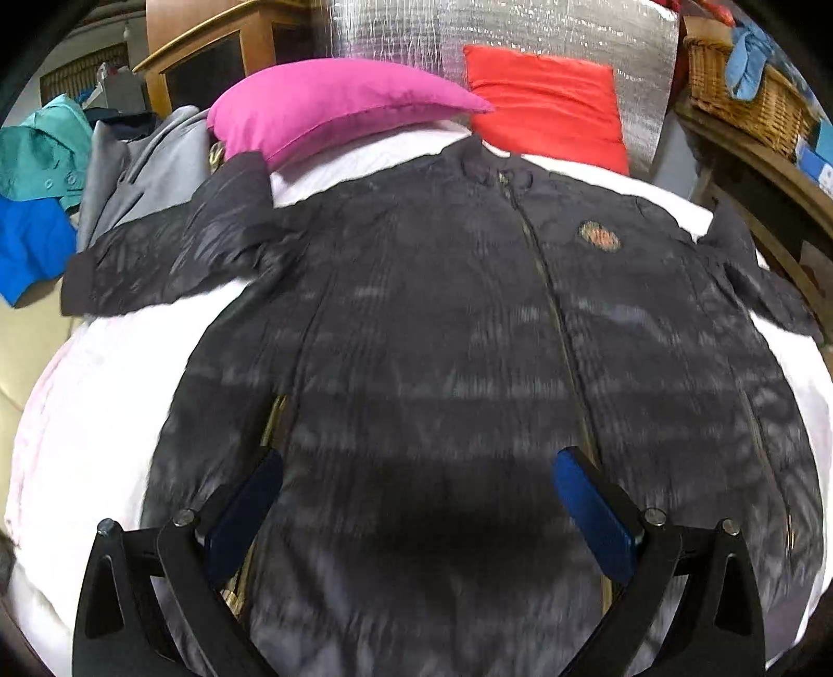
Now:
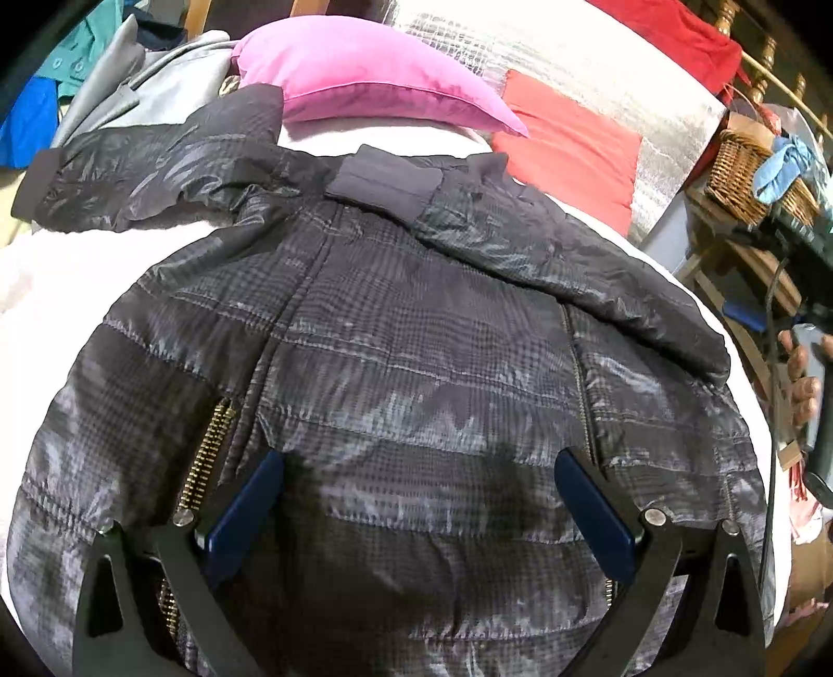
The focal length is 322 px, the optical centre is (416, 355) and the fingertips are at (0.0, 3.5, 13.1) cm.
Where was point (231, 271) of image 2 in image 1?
[266, 314]
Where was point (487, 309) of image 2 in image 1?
[477, 296]
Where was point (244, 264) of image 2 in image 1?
[274, 306]
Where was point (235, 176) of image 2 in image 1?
[248, 241]
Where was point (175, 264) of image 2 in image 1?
[224, 320]
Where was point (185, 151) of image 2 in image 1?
[203, 232]
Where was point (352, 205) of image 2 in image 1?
[348, 229]
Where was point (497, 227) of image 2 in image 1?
[478, 211]
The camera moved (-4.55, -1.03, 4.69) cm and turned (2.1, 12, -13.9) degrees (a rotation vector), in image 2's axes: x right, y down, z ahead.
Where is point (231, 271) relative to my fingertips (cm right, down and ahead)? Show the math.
Match in image 1: (266, 314)
Lens distortion: too large to triangulate
Depth ≈ 14.2 cm
Right of the camera ≈ -9.5 cm
Down from the camera ≈ -4.3 cm
From the fingertips = (right, down, depth) − fingertips = (-9.5, -4.3, 14.2) − (0.0, 3.5, 13.1) = (-9.5, -7.8, 1.1) cm
Would closing now pinch that exact spot? no
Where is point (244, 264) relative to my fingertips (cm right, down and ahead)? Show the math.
Match in image 1: (274, 306)
Lens distortion: too large to triangulate
Depth ≈ 14.8 cm
Right of the camera ≈ -9.1 cm
Down from the camera ≈ -4.8 cm
From the fingertips = (right, down, depth) − fingertips = (-9.1, -4.8, 14.8) − (0.0, 3.5, 13.1) = (-9.1, -8.3, 1.7) cm
Would closing now pinch that exact spot? no
